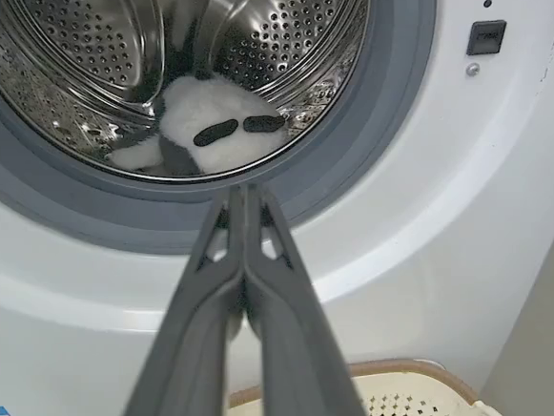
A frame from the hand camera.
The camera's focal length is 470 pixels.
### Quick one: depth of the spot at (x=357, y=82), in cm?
35.3 cm.

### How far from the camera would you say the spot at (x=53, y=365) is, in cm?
I'd say 43.8 cm.

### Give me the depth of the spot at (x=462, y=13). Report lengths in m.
Roughly 0.288 m.

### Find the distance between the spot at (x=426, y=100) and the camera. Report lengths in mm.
Close to 327 mm.

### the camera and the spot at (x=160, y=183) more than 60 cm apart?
No.

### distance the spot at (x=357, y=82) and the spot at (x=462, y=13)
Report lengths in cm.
Close to 9.0 cm.

